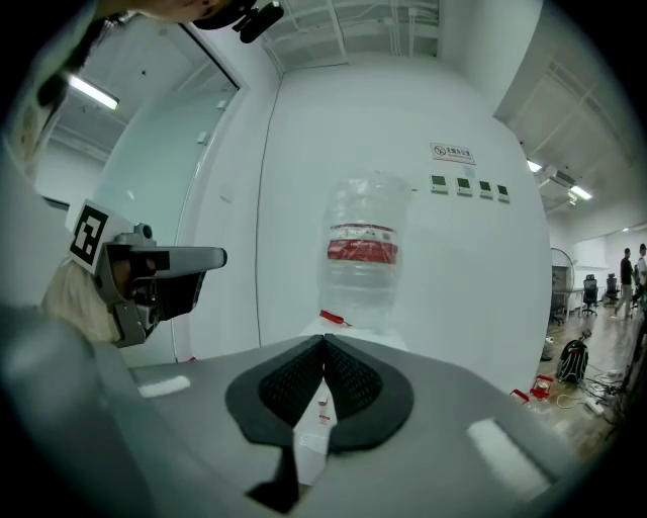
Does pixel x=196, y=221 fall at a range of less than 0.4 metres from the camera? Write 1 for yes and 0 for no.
0
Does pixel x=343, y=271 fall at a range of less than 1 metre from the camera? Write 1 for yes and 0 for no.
1
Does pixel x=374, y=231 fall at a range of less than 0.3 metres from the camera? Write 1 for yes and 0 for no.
0
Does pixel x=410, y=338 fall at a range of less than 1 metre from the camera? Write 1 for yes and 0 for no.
1
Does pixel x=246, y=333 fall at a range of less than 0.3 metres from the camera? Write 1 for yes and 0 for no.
0
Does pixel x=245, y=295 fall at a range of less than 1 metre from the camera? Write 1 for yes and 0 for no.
1
